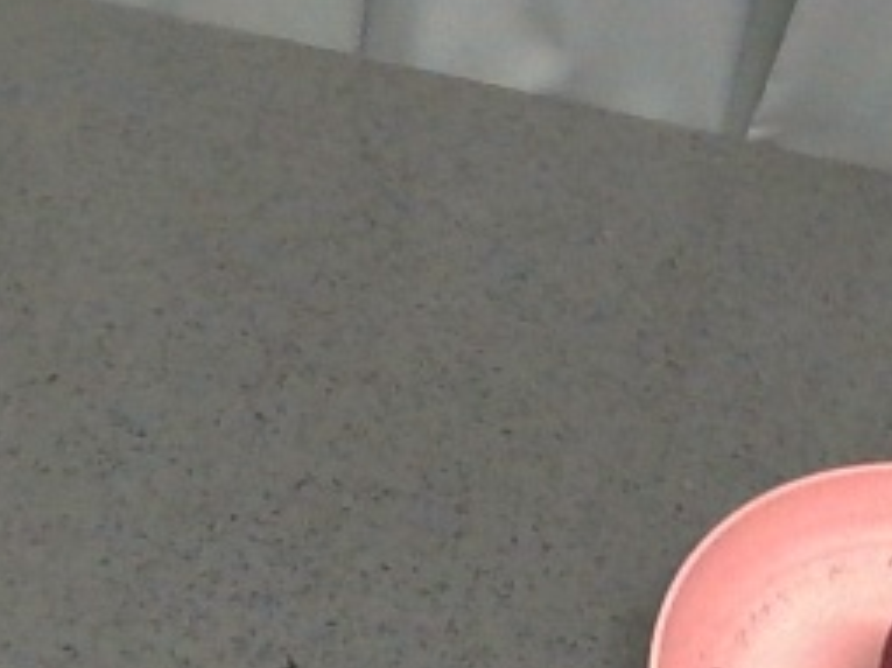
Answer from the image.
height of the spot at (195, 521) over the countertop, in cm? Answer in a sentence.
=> Measured up from the countertop, the spot at (195, 521) is at 0.0 centimeters.
